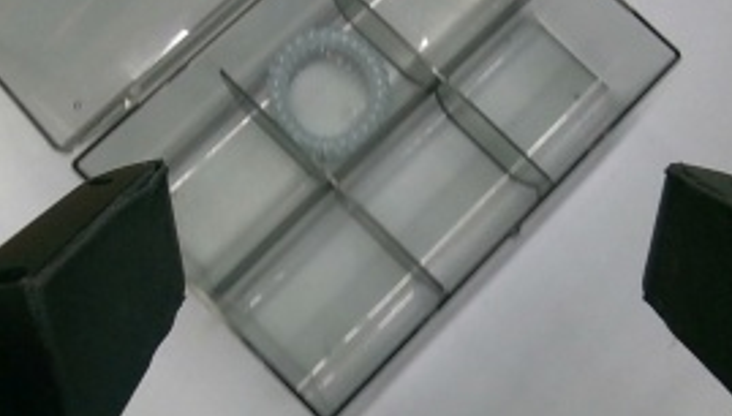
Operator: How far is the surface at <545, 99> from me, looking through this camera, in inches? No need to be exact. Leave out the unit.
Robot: 10
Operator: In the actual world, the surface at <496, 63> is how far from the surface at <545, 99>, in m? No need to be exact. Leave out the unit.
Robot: 0.03
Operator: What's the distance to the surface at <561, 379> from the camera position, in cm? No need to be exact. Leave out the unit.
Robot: 23
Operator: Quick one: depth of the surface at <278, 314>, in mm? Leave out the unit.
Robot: 236
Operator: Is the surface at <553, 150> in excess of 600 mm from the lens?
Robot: No
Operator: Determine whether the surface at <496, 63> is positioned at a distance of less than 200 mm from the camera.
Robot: No
